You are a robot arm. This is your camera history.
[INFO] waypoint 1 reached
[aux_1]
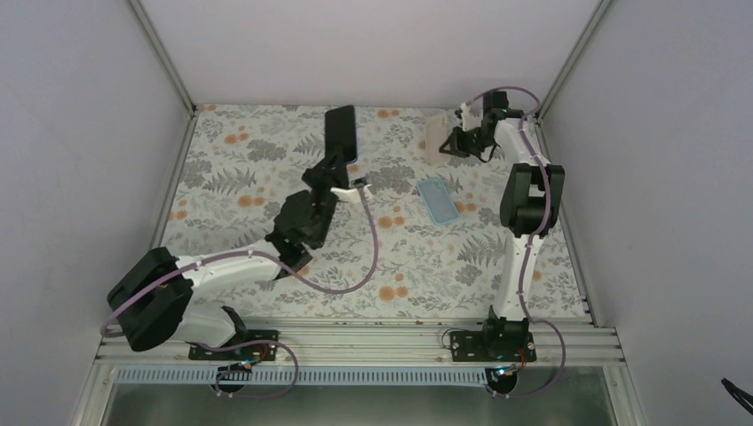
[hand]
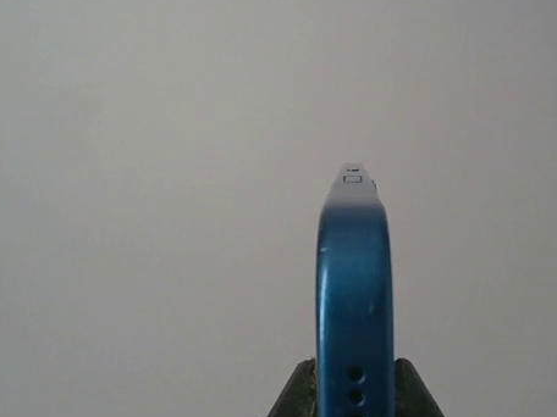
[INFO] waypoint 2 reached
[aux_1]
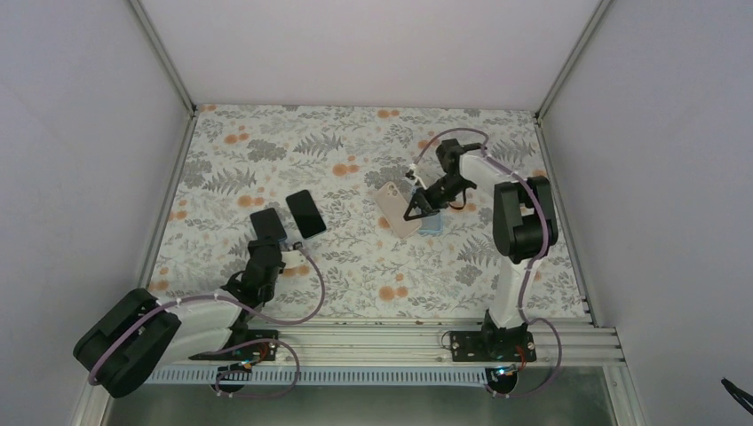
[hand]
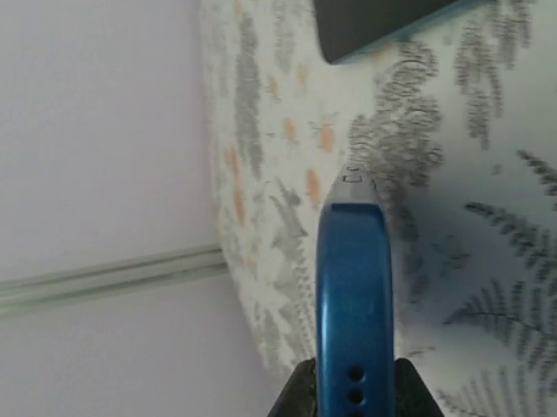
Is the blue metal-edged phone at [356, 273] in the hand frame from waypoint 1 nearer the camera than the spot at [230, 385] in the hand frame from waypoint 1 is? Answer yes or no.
yes
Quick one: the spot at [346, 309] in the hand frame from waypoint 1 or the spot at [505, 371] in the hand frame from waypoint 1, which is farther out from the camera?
spot at [505, 371] in the hand frame from waypoint 1
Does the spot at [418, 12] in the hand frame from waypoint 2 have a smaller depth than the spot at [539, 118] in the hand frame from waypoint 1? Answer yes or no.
yes
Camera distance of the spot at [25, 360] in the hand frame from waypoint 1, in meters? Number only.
0.641
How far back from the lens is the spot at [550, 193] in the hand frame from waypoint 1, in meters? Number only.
0.481
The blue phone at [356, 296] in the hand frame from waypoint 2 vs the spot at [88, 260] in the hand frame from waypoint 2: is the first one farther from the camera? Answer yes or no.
no
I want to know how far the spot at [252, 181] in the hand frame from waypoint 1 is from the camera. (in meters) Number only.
0.545
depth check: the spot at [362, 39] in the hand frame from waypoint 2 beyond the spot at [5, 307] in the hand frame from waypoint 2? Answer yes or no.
no
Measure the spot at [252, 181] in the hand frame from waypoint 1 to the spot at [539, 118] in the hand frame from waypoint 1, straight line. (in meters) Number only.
0.287
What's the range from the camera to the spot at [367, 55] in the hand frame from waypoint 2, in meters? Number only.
0.187
